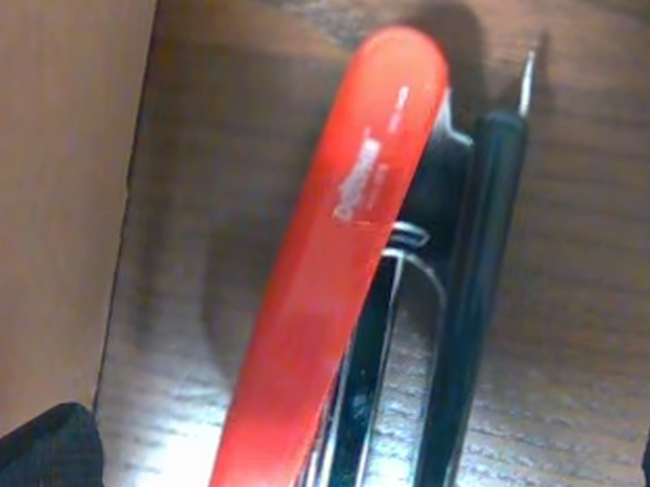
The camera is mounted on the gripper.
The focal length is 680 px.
[request] Am I right that the stapler at (x=331, y=297) is closer to the camera than the spot at (x=161, y=3), or not? Reply YES or NO.
[reply] YES
[request] At what distance from the camera does the spot at (x=525, y=276) appear? Roughly is fine.
[reply] 122 mm
[request] Tell me the distance between the spot at (x=504, y=458) and the stapler at (x=331, y=297). Roughly is fine.
[reply] 48 mm
[request] What is the depth value of the spot at (x=504, y=458)? Roughly is fine.
[reply] 124 mm
